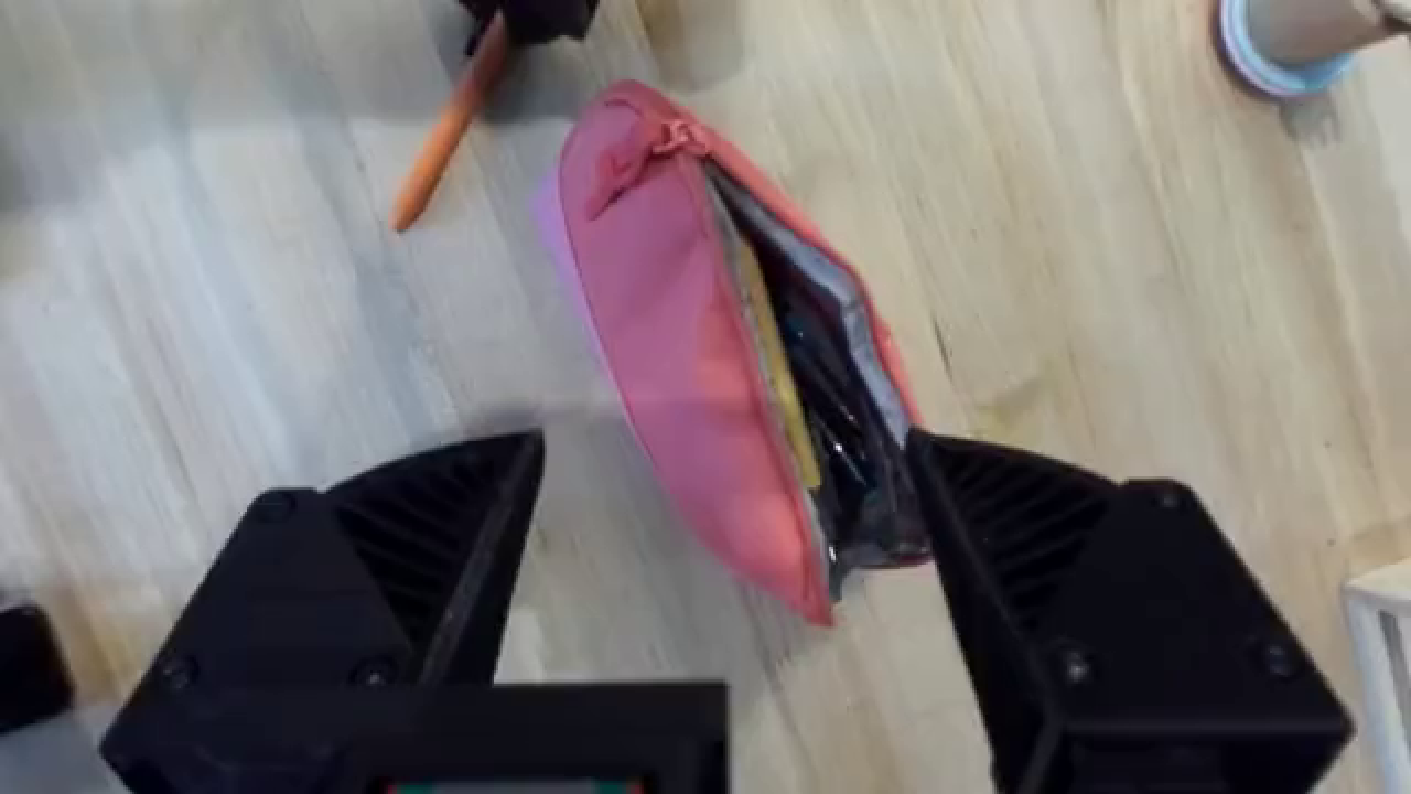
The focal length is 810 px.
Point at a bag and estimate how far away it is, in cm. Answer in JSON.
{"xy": [741, 338], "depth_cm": 30.1}
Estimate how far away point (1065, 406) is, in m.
0.41
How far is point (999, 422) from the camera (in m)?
0.40
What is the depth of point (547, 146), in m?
0.36
